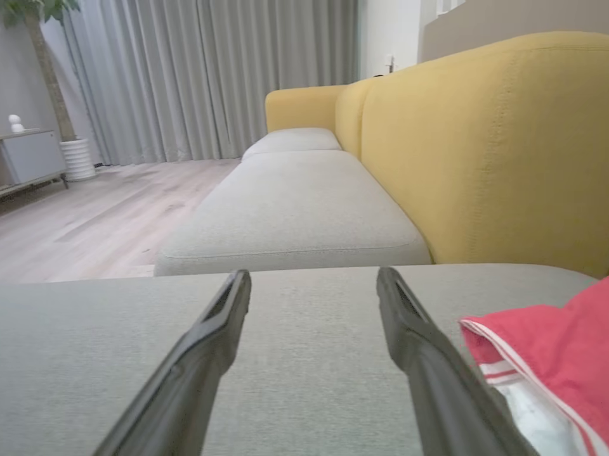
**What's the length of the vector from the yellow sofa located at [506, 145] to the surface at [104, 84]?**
In the real scene, the yellow sofa located at [506, 145] and the surface at [104, 84] are separated by 4.02 m, point to point.

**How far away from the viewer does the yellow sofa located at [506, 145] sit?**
Seen from the camera, the yellow sofa located at [506, 145] lies at a depth of 0.47 m.

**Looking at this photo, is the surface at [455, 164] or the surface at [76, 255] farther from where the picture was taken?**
Looking at the surface at [455, 164] and the surface at [76, 255], the one further back is the surface at [76, 255].

